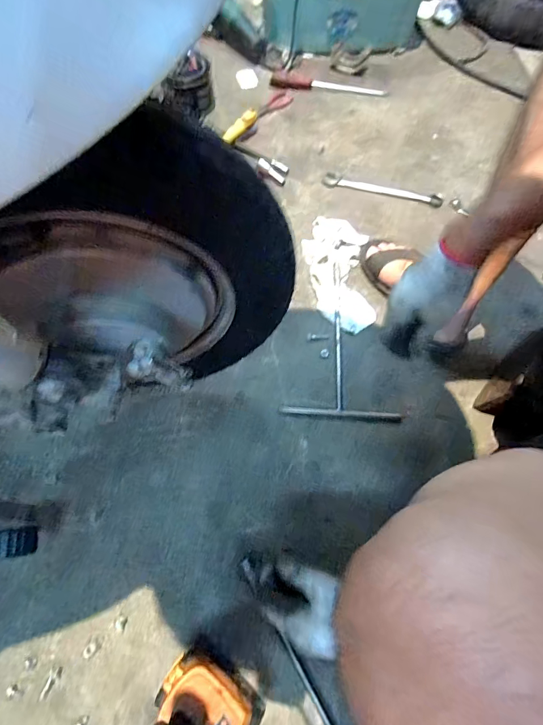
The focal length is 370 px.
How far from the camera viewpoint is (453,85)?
3.251 ft

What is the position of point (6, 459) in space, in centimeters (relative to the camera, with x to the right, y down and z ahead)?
(-38.8, 14.1, 53.9)

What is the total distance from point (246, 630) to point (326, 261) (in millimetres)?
602

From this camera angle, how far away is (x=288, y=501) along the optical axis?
20.96 inches

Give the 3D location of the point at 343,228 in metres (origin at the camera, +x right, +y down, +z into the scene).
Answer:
(0.146, -0.272, 0.747)

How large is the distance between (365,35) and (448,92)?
27.9 cm

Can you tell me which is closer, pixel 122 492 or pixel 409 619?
pixel 409 619

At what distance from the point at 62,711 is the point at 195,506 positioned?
26.3 cm

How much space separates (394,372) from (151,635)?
511mm

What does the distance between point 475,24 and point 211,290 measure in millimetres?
1404

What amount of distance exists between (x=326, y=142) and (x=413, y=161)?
0.697ft

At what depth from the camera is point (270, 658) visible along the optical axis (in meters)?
0.46

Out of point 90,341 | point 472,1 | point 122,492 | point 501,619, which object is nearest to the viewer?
point 501,619

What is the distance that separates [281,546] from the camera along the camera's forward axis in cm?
49.4

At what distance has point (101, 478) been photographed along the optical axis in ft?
1.79

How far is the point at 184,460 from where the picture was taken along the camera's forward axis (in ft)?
1.84

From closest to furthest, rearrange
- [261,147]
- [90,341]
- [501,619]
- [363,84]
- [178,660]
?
[501,619], [90,341], [178,660], [261,147], [363,84]

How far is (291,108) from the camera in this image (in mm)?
953

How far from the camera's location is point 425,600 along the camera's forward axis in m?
0.14

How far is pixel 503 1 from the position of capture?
3.569 feet

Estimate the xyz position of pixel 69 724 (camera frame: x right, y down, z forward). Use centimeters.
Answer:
(-23.4, 41.9, 42.6)

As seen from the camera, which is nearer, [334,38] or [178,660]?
[178,660]

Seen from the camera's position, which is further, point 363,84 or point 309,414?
point 363,84
